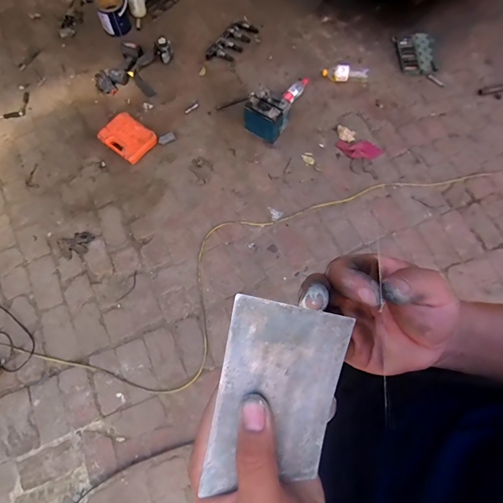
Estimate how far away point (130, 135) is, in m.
1.637
